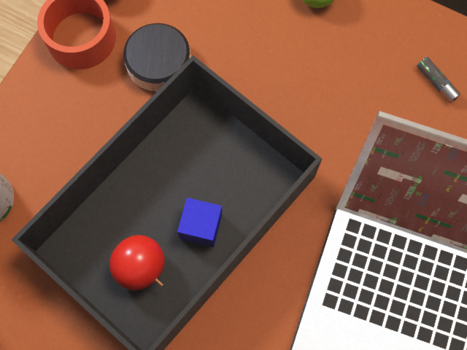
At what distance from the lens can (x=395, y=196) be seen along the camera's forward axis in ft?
2.535

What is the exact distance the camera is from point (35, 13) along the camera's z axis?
5.602 feet

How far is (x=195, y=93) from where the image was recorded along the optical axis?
886 mm

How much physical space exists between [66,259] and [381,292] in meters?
0.378

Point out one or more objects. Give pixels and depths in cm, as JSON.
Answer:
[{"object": "battery", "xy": [438, 79], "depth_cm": 87.6}, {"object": "can", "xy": [155, 55], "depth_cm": 86.6}]

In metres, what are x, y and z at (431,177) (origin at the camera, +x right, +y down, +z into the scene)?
(0.210, 0.003, 0.726)

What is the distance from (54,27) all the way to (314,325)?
0.512 m

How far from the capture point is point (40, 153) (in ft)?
2.837

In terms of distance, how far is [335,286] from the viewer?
0.803 meters

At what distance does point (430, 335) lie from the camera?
78.7 cm

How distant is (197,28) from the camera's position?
917 millimetres

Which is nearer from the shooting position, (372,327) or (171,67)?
(372,327)

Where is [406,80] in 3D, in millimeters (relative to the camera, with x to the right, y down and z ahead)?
(226, -124, 895)

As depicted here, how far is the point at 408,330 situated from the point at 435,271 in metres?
0.078

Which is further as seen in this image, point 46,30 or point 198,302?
point 46,30

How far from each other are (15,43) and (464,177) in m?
1.288

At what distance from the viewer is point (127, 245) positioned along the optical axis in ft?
2.521

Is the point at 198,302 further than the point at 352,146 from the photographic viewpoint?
No
